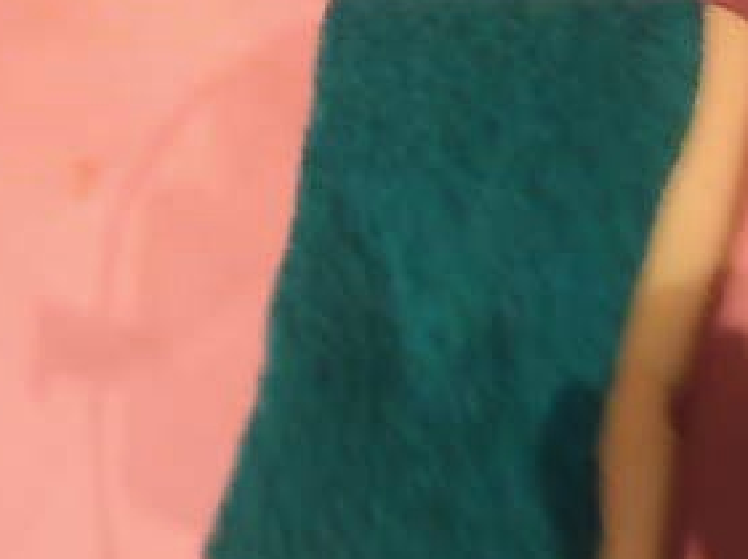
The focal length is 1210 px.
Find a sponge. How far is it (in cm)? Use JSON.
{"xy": [451, 483], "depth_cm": 18.3}
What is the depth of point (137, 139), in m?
0.28
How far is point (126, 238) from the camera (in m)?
0.28
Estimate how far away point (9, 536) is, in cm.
28.0
